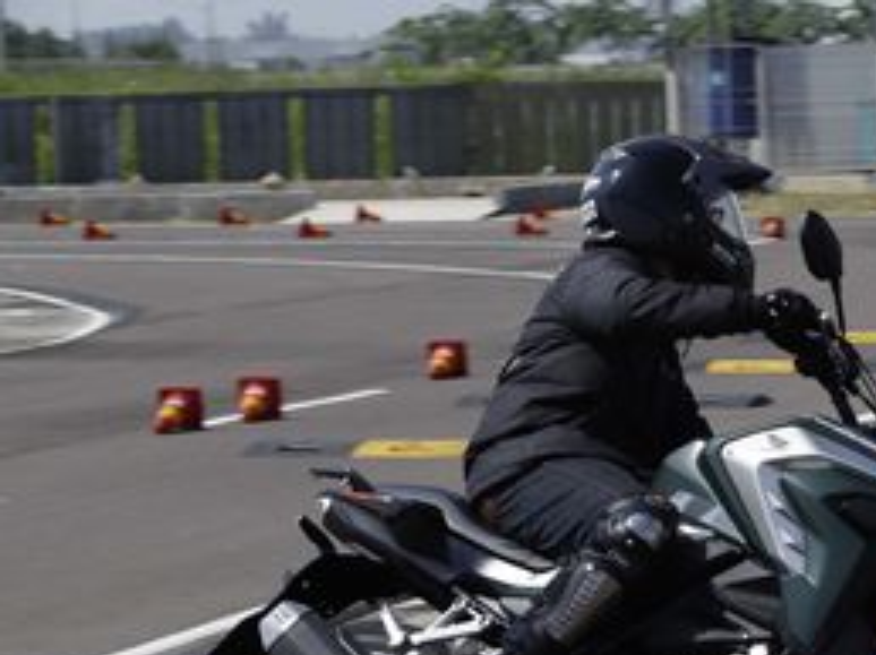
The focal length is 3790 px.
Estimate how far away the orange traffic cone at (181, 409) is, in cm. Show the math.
Endpoints: (154, 410), (205, 410)
True size ≈ 27.9 cm
Size in the image = 205 − 154 = 51 px
Distance from the camera = focal length × true size ÷ size in the image = 3790 × 27.9 ÷ 51 = 2073.4 cm
